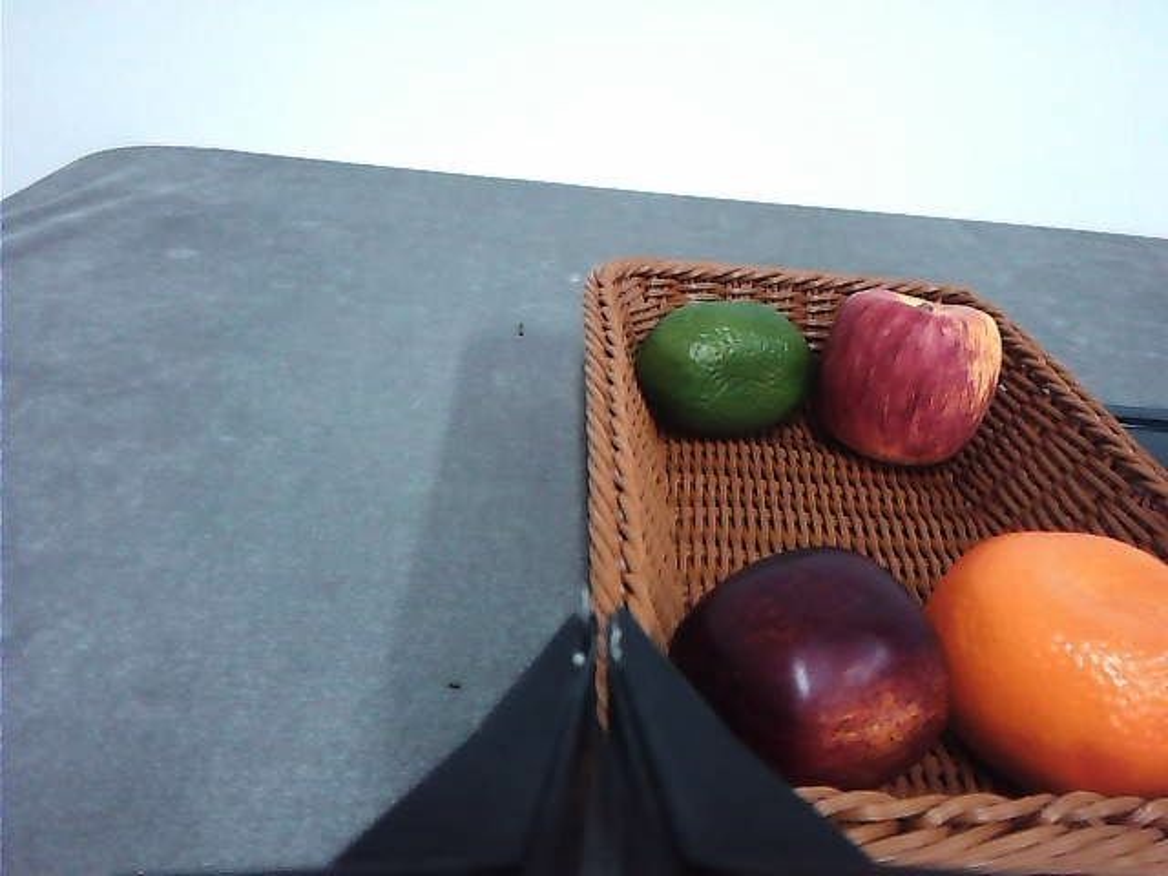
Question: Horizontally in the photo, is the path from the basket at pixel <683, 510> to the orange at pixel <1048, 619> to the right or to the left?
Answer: right

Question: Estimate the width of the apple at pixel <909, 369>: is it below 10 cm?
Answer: yes

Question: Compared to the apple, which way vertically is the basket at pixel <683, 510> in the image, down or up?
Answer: down

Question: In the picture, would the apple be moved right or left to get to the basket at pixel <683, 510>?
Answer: left

